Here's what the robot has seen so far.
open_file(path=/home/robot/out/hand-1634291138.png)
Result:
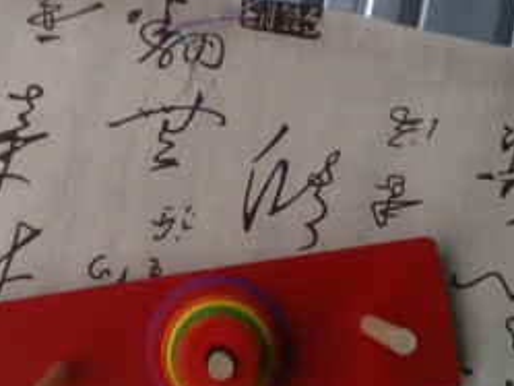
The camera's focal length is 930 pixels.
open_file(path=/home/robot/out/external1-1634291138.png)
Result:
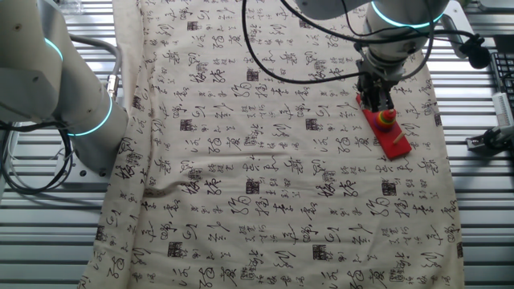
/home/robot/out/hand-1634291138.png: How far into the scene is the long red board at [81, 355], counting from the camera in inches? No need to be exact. 14 inches
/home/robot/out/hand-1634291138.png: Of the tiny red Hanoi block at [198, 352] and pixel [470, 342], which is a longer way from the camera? Pixel [470, 342]
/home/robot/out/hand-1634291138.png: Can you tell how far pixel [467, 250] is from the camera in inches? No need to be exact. 14 inches
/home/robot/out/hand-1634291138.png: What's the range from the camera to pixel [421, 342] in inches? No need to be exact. 14 inches
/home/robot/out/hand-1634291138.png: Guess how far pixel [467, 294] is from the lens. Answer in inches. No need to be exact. 14 inches
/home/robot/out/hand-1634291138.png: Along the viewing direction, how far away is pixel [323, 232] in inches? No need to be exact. 14 inches
